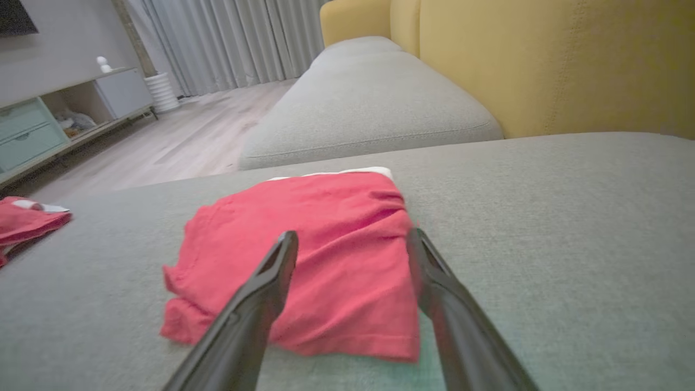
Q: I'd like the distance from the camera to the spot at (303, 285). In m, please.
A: approximately 0.153m
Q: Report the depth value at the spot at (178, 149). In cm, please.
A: approximately 175.6cm
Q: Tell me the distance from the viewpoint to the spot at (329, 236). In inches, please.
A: approximately 6.9in
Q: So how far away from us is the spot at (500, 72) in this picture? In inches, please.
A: approximately 21.2in
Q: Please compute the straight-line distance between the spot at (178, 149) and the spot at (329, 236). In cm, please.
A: approximately 198.6cm
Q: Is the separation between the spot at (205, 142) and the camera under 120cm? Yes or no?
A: no
